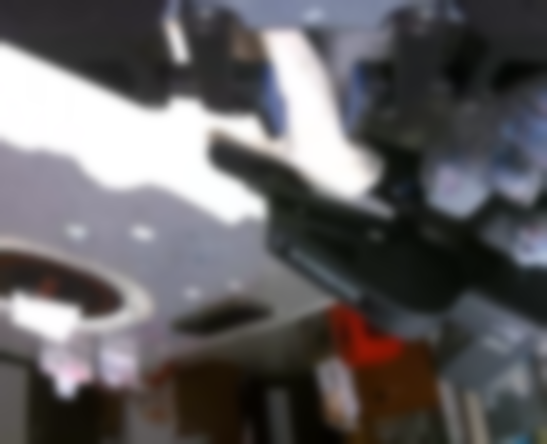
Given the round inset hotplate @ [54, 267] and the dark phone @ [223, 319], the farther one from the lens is the dark phone.
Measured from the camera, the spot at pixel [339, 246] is 15 cm away.
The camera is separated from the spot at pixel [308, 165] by 17 cm.
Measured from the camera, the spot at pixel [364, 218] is 16 cm away.
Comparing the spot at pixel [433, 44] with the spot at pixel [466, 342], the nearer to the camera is the spot at pixel [433, 44].
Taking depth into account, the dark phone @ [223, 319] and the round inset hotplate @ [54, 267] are 25 cm apart.
